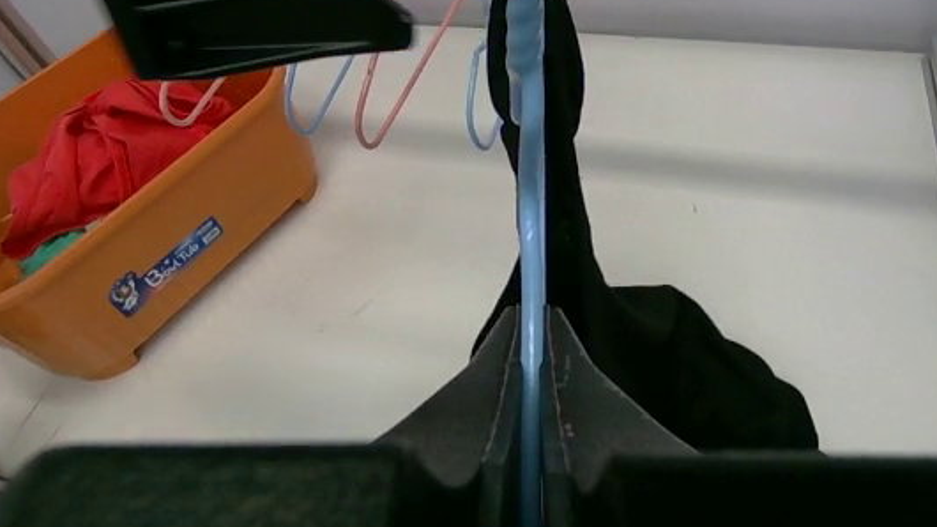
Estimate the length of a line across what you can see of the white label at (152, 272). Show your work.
Actual span ~ 11.9 cm
Edges: (115, 306), (214, 218)
Apparent span = sqrt((214 - 115)**2 + (306 - 218)**2) = 132 px
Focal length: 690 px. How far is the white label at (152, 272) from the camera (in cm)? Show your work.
Distance from the camera = focal length * actual span / apparent span = 690 * 11.9 / 132 = 62.2 cm
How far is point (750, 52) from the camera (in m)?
0.88
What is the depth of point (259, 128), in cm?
67.7
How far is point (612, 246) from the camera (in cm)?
71.2
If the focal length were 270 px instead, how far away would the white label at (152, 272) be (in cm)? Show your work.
Distance from the camera = focal length * actual span / apparent span = 270 * 11.9 / 132 = 24.3 cm
